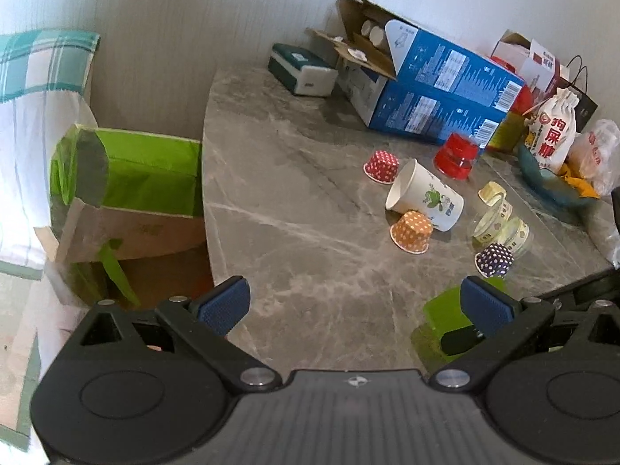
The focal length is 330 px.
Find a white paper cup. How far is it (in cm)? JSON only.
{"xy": [416, 190], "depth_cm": 36.3}
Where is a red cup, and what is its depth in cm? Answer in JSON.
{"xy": [456, 156], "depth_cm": 52.2}
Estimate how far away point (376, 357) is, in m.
0.24
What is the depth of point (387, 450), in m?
0.04
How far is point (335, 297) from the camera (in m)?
0.28
